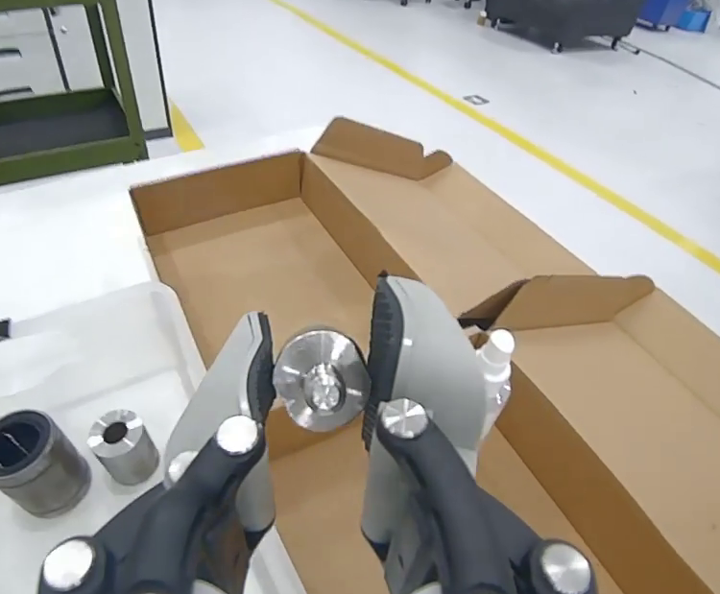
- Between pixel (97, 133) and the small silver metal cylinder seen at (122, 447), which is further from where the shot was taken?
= pixel (97, 133)
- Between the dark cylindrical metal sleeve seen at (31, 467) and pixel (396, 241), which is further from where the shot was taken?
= pixel (396, 241)
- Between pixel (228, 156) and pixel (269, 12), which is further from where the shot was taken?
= pixel (269, 12)
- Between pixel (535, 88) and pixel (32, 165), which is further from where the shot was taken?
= pixel (535, 88)
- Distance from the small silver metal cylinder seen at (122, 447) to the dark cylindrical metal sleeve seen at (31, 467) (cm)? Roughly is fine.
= 6
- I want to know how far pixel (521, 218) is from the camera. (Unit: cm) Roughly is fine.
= 62
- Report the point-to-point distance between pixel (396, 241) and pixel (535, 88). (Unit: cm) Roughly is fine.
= 279
